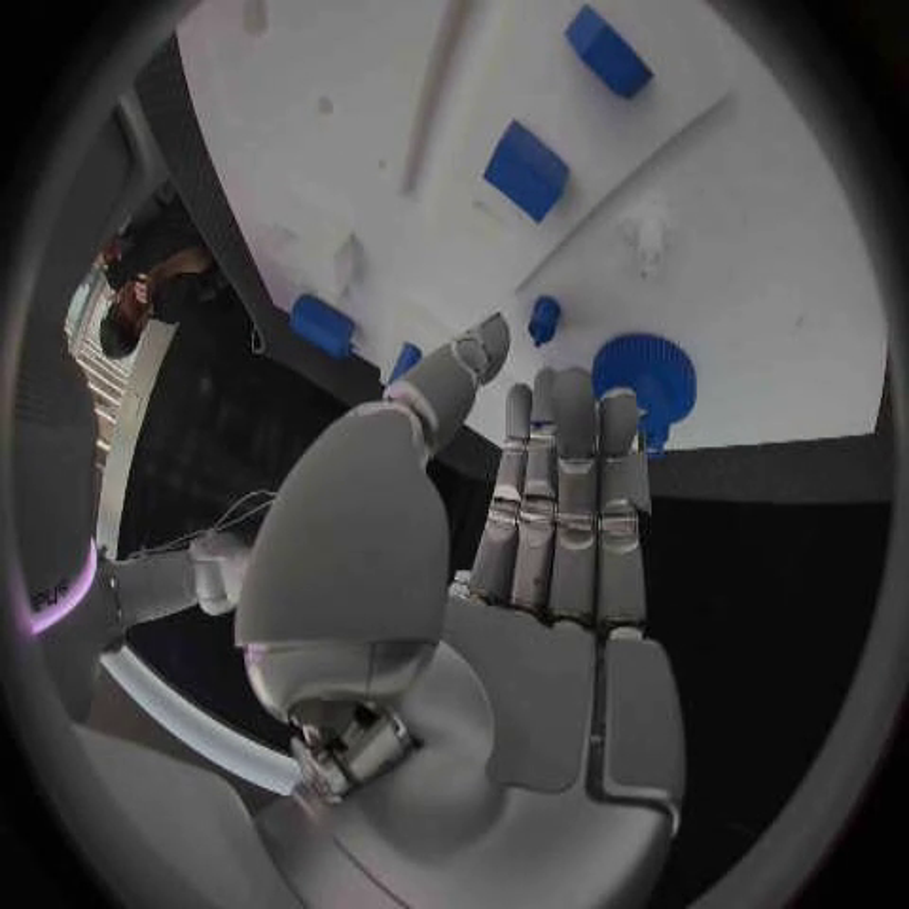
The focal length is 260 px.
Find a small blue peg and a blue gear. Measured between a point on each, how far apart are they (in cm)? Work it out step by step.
Small blue peg: pixel (544, 319), depth ~ 11.3 cm
Blue gear: pixel (642, 385), depth ~ 10.8 cm
Offset across the image ~ 5.7 cm
Depth offset = 11.3 - 10.8 = 0.5 cm
Straight-line distance = sqrt(offset across the image**2 + depth offset**2) = sqrt(5.7**2 + 0.5**2) = 5.7 cm
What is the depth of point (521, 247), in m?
0.09
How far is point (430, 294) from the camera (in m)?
0.15
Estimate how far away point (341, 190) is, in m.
0.10
